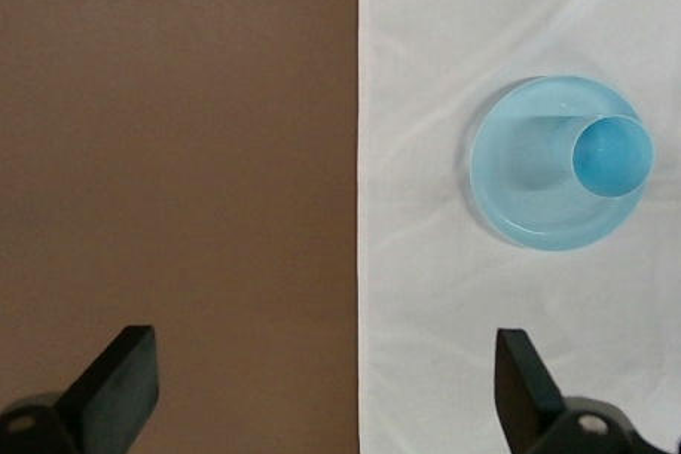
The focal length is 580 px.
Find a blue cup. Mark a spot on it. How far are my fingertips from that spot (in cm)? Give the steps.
Where the fingertips would meet: pixel (325, 361), depth ≈ 16.4 cm
Blue cup: pixel (611, 157), depth ≈ 57.6 cm
Forward = object depth - fingertip depth = 57.6 - 16.4 = 41.2 cm
Right of the fingertips ≈ 26.1 cm
Down from the fingertips ≈ -4.9 cm
Distance = √(forward² + right² + down²) = √(41.2² + 26.1² + (-4.9)²) = 49.0 cm
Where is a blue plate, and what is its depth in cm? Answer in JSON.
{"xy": [519, 168], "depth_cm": 59.9}
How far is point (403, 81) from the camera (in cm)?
59.0
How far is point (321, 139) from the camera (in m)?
0.600
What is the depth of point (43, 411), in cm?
11.0
